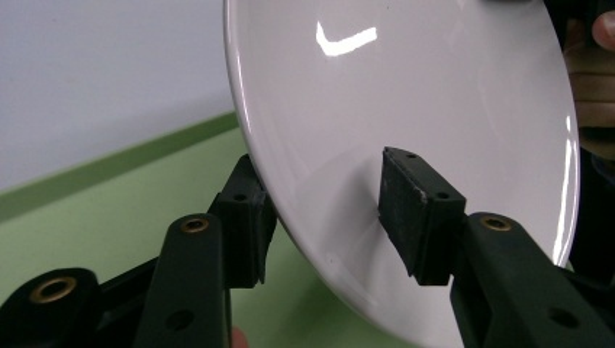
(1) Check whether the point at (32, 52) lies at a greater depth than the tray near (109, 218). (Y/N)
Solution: Y
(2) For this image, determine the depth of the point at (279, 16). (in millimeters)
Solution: Approximately 101 millimeters
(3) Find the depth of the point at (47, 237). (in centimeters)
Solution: Approximately 13.7 centimeters
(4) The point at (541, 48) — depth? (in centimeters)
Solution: Approximately 19.1 centimeters
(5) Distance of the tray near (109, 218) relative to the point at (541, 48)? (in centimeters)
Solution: Approximately 26.2 centimeters
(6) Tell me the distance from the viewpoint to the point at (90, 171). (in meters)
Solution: Approximately 0.157 meters
